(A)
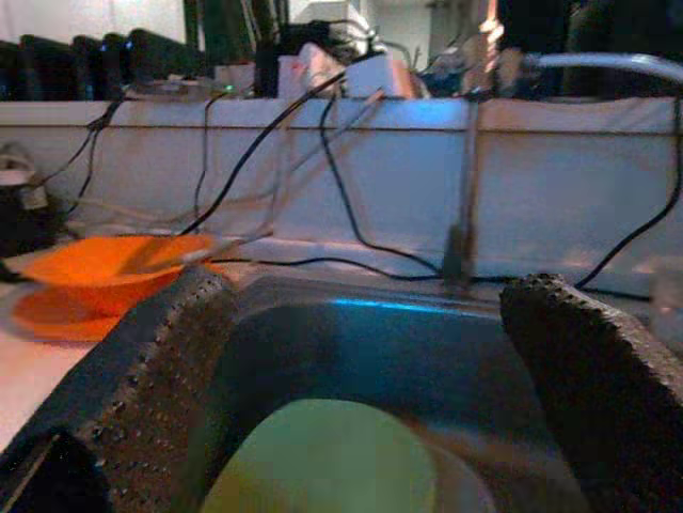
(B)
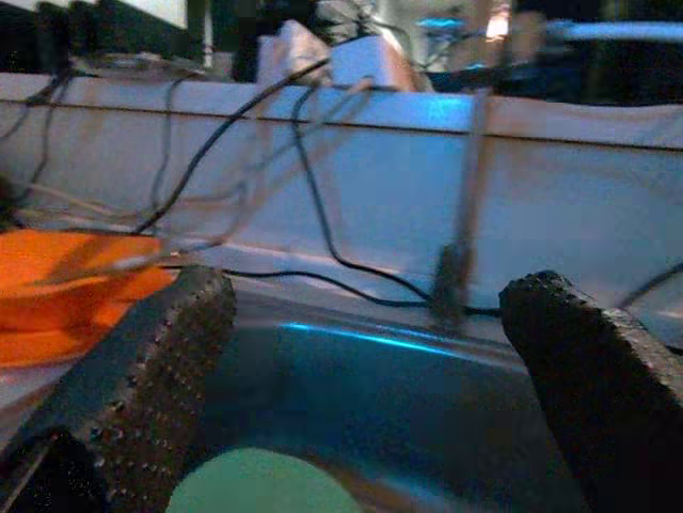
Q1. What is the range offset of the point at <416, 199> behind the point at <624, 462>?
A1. 0.393 m

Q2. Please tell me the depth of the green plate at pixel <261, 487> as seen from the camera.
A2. 0.339 m

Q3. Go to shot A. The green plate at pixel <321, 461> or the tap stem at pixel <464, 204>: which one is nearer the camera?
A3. The green plate

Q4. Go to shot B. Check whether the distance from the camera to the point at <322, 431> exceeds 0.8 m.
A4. No

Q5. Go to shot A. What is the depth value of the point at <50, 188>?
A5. 0.724 m

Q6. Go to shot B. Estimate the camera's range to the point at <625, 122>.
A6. 0.370 m

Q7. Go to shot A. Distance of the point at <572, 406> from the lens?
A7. 0.078 m

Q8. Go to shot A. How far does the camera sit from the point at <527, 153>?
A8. 0.498 m

